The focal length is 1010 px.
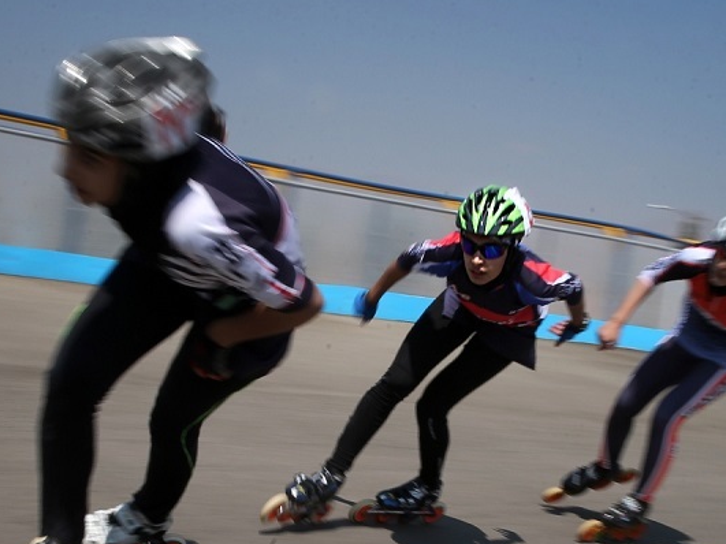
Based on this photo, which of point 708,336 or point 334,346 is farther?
point 334,346

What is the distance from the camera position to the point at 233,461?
6.44 meters

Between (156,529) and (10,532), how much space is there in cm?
81

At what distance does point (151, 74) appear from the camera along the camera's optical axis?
3006 millimetres

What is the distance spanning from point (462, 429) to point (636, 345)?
8.73m

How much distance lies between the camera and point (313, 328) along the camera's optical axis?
43.0 ft

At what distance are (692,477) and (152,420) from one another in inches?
239

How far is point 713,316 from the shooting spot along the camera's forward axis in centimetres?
631

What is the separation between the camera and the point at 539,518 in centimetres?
646

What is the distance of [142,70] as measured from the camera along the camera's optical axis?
300 centimetres

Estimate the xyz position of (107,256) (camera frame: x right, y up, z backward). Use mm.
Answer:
(-3372, 209, -13177)

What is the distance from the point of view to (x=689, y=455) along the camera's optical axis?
959cm

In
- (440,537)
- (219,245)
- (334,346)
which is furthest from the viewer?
(334,346)

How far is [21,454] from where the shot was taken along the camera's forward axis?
18.7 feet

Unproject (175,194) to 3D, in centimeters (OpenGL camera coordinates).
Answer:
(-58, 24, -310)

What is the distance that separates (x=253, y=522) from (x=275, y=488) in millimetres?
742

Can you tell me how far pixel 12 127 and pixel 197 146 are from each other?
1001 cm

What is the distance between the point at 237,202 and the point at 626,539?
4056 mm

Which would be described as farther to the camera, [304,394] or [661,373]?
[304,394]

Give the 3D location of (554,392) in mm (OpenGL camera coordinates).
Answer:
(2215, -1407, -11869)

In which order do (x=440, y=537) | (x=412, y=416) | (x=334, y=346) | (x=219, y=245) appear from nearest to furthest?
1. (x=219, y=245)
2. (x=440, y=537)
3. (x=412, y=416)
4. (x=334, y=346)

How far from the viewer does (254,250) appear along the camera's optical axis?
3123 mm

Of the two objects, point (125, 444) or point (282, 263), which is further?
point (125, 444)
